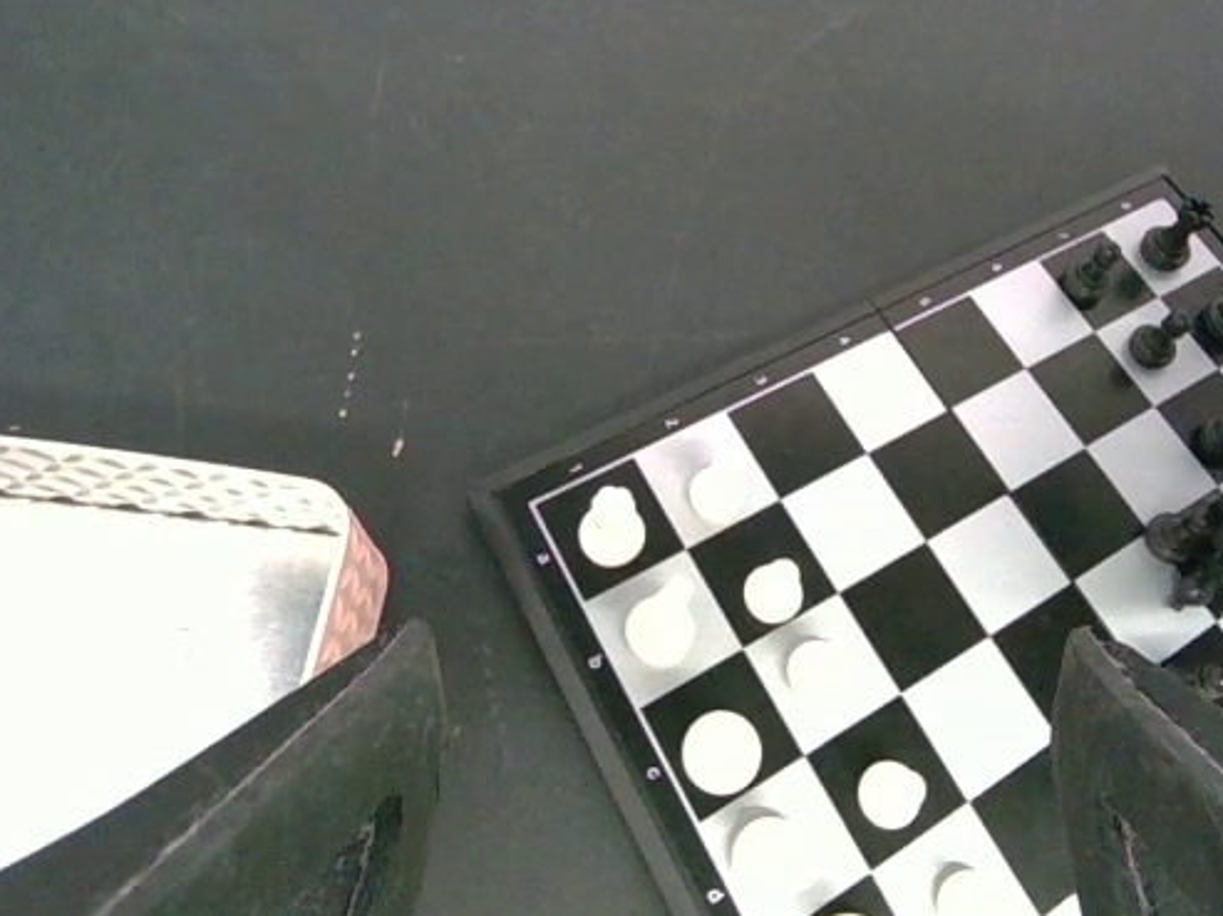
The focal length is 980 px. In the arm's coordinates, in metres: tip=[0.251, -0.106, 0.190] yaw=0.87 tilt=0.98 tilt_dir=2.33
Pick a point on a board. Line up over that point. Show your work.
Board: pixel (956, 455)
Where the gripper would land: (644, 828)
Offset right in the picture ≈ 0.088 m
Offset up in the picture ≈ 0.106 m
Picture right, in the arm's axes = (cos(yaw), sin(yaw)) = (cos(0.87), sin(0.87)) = (0.645, 0.764)
Picture up, in the arm's axes = (-sin(yaw), cos(yaw)) = (-0.764, 0.645)
Move = offset right * picture right + offset up * picture up = 0.088 * (0.645, 0.764) + 0.106 * (-0.764, 0.645) = (-0.024, 0.136) m
New position = tip + move = (0.251, -0.106) + (-0.024, 0.136) = (0.227, 0.030) m
Length of the move = sqrt((-0.024)^2 + 0.136^2) = 0.138 m
Lined up already (within 0.02 m)? 0.138 >= 0.02, so no
